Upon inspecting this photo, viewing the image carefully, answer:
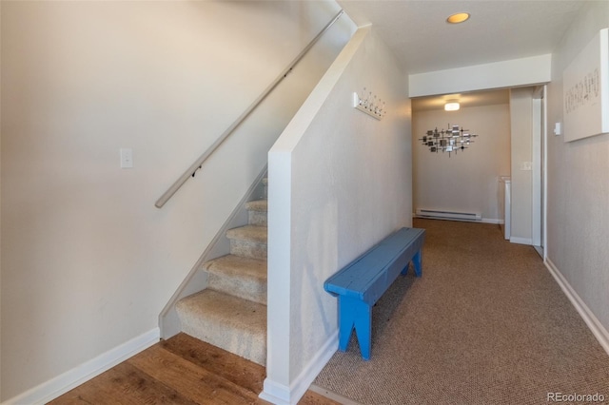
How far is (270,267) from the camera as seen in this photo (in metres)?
1.45

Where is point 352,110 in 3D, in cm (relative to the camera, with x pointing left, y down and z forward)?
(-33, -64, 212)

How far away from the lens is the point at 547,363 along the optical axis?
1.67 m

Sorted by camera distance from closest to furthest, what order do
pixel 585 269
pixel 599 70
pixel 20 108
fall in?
pixel 20 108 → pixel 599 70 → pixel 585 269

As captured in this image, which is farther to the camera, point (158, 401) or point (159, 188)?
point (159, 188)

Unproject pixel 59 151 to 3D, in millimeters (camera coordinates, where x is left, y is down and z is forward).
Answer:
(1182, -246, 1476)

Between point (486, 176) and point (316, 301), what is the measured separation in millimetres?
5924

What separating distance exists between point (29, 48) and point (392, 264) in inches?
88.6

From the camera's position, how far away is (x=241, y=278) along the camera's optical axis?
2070 millimetres

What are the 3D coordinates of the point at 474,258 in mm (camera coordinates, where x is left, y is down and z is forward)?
(-2055, 673, 3701)

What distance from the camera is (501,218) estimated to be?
6.09 meters

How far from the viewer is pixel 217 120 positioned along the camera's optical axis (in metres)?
2.34

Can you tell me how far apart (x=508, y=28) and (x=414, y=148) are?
454 centimetres

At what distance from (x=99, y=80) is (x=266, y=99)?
4.92ft

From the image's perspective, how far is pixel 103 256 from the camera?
5.44 ft

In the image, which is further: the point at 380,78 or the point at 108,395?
the point at 380,78

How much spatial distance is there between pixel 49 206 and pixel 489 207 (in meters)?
6.86

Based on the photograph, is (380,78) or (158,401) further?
(380,78)

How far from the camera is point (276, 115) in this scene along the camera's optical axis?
304cm

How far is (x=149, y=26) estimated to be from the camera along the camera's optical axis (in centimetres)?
182

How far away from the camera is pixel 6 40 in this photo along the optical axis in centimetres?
130

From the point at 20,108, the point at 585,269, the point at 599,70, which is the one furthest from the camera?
the point at 585,269

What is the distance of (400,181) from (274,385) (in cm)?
255
